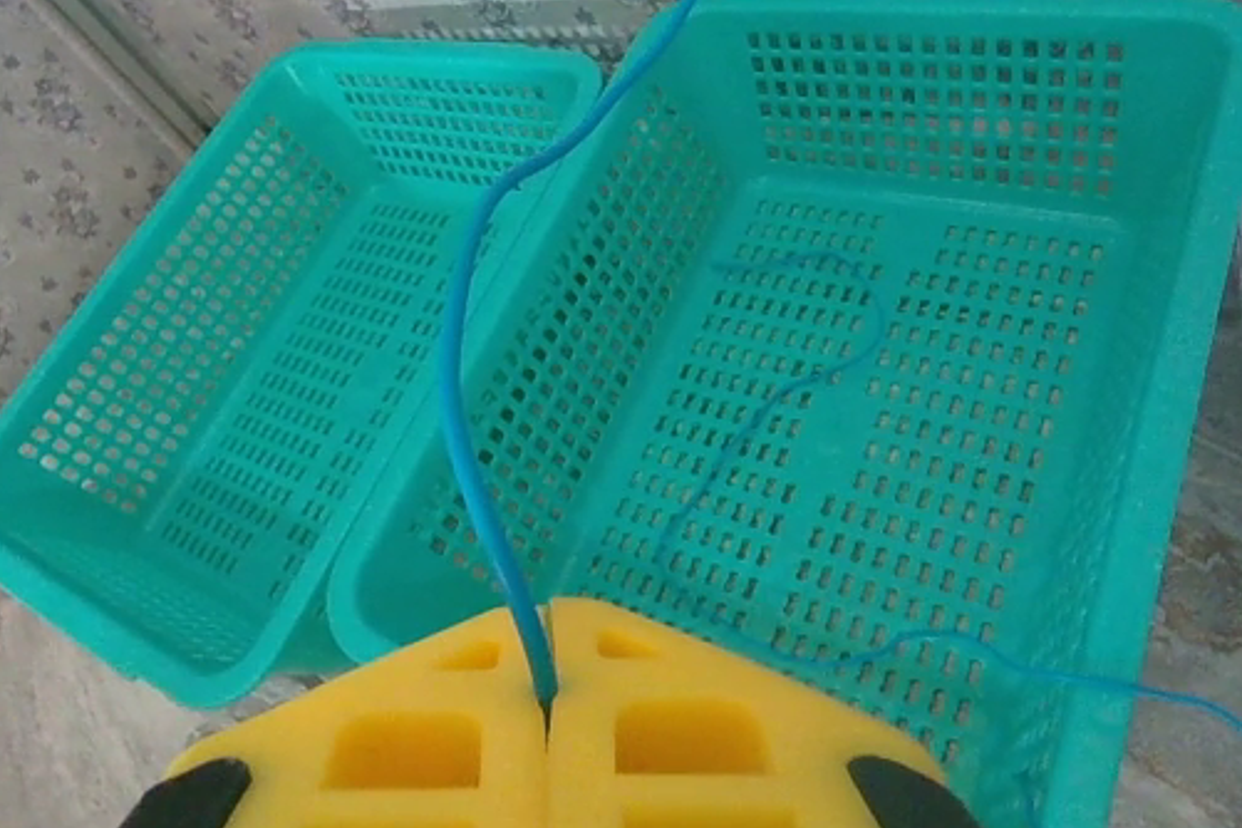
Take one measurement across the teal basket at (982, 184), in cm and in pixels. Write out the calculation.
Real size ≈ 25.3 cm
Edge pixels: (513, 300), (1187, 447)
Size in the image = sqrt((1187 - 513)^2 + (447 - 300)^2) = 690 px
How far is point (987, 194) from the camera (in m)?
0.46
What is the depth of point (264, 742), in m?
0.07
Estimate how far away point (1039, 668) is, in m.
0.32
